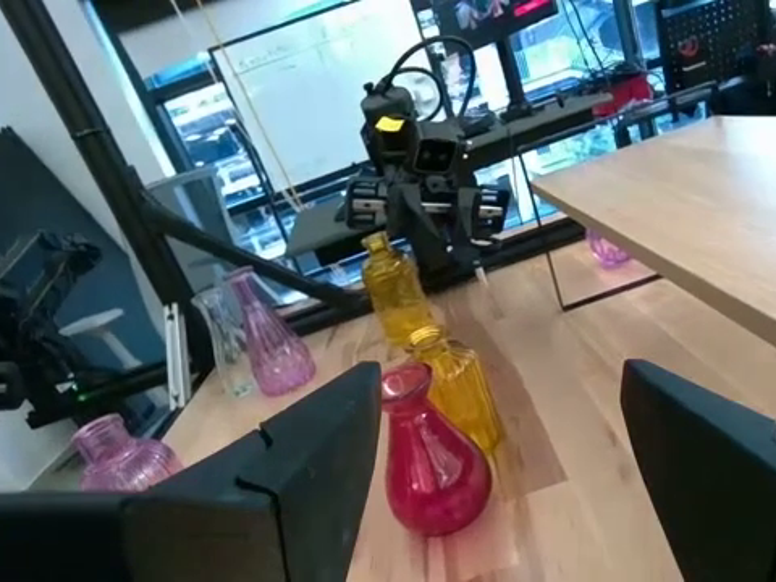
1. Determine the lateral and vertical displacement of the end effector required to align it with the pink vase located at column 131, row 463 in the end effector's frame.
22 centimeters left; 16 centimeters down
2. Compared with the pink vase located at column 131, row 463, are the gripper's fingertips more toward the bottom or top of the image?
top
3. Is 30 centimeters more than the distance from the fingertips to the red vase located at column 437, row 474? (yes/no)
yes
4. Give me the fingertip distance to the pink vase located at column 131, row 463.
33 centimeters
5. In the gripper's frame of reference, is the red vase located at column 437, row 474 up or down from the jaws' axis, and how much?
16 centimeters down
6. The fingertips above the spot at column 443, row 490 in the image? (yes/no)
yes
